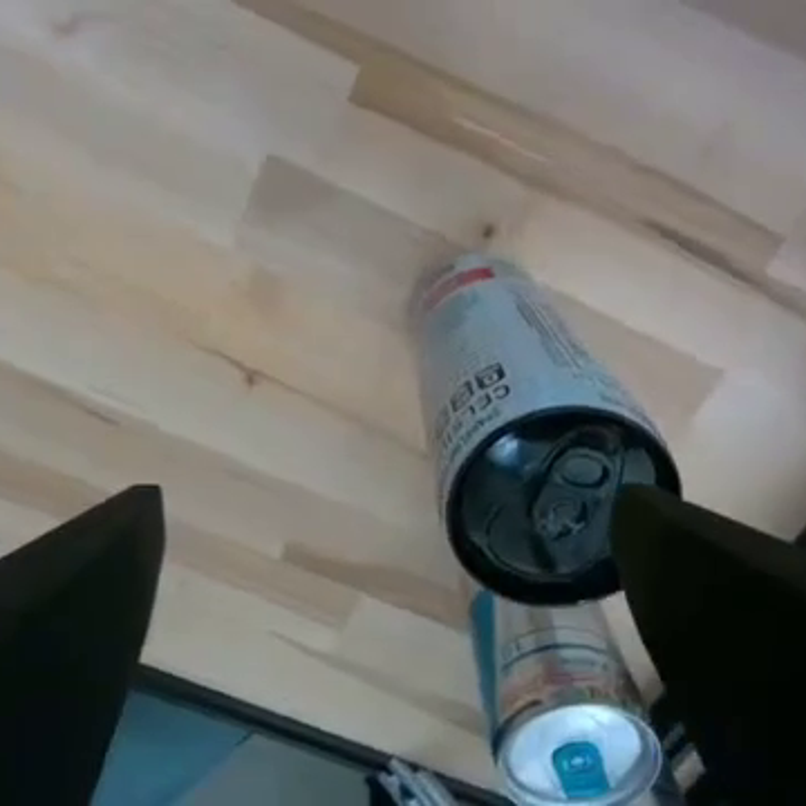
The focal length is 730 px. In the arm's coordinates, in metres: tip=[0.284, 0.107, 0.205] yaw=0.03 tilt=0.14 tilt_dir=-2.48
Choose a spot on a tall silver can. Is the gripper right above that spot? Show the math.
Tall silver can: pixel (529, 437)
Where the gripper would land: (418, 225)
Offset right in the image ≈ 0.028 m
Offset up in the image ≈ -0.014 m
Image right, in the arm's axes = (cos(yaw), sin(yaw)) = (cos(0.03), sin(0.03)) = (1.000, 0.030)
Image up, in the arm's axes = (-sin(yaw), cos(yaw)) = (-0.030, 1.000)
Move = offset right · image right + offset up · image up = 0.028 · (1.000, 0.030) + (-0.014) · (-0.030, 1.000) = (0.028, -0.013) m
New position = tip + move = (0.284, 0.107) + (0.028, -0.013) = (0.312, 0.094) m
Distance to move = √(0.028² + (-0.013)²) = 0.031 m
Lined up (within 0.02 m)? 0.031 ≥ 0.02, so no
